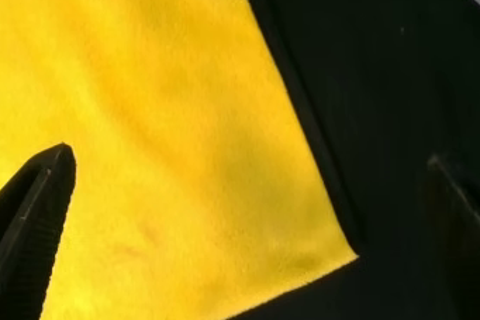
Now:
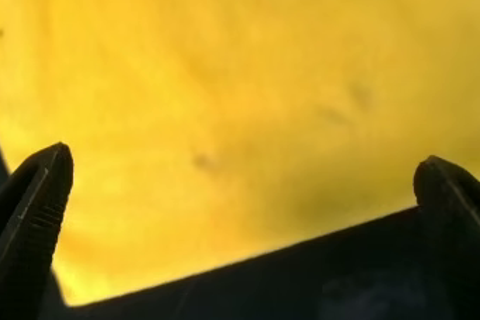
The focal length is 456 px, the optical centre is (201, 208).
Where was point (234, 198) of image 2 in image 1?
out of view
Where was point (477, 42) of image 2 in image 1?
[240, 186]
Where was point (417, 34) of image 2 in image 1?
[188, 182]
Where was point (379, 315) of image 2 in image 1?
out of view
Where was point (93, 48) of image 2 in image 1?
out of view
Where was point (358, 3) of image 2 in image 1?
[134, 159]
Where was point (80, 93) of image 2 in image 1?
out of view
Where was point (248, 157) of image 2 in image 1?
[60, 292]
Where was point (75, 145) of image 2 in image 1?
out of view
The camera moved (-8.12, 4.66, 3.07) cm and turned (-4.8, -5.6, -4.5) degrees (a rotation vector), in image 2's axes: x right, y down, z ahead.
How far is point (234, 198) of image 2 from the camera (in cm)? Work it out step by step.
Same point in image 1: out of view, so can't triangulate
Depth by eye ≈ 24.5 cm
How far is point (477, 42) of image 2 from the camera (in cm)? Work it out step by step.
Same point in image 1: (240, 186)
Lens distortion: small
Without the rotation = (240, 186) rotated by (4.8, 5.6, 4.5) degrees = (289, 152)
Shift in x = 289 − 477 = -188 px
Pixels from centre = 289 − 201 = 88 px
Depth = (focal length × move right − pixels from centre × move ahead) ÷ shift = (456 × (-8.12) − 88 × 3.07) ÷ (-188) = (-3702.72 − 270.16) ÷ (-188) = -3972.88 ÷ (-188) = 21.1 cm
